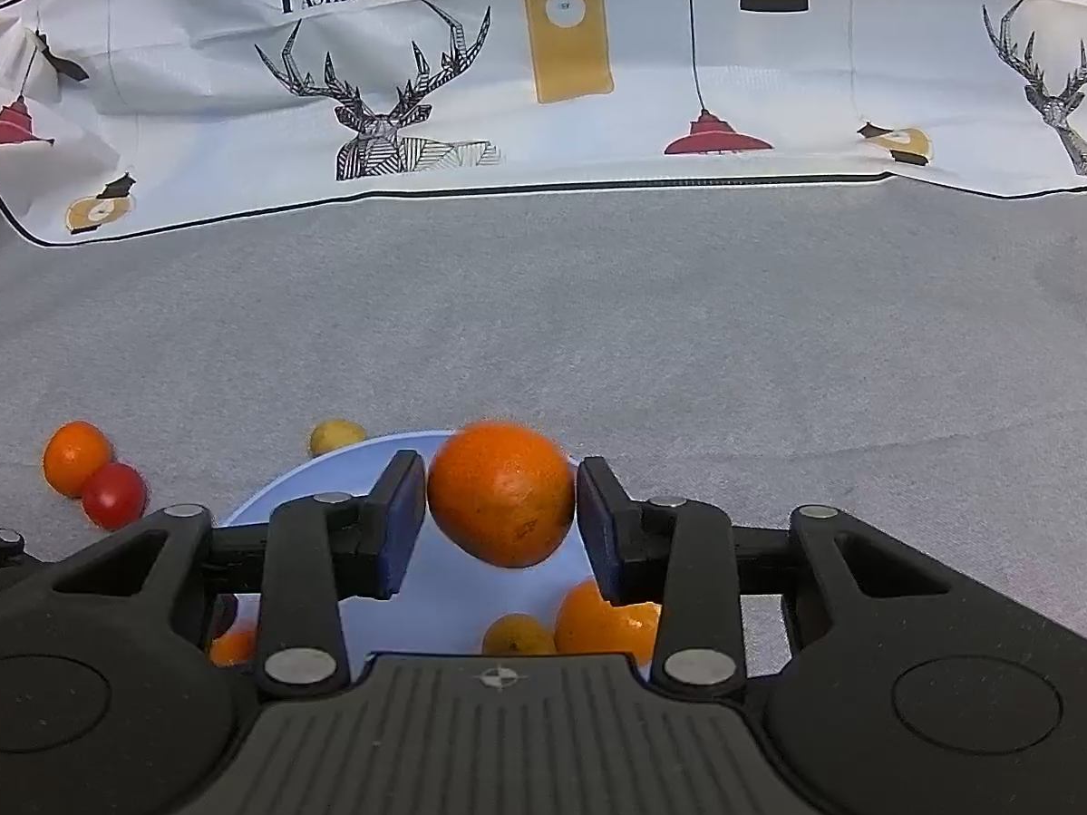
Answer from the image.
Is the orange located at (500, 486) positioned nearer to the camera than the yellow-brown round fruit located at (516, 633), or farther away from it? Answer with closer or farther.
closer
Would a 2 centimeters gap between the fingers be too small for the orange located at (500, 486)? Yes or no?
yes
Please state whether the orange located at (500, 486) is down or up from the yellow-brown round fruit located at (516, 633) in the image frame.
up
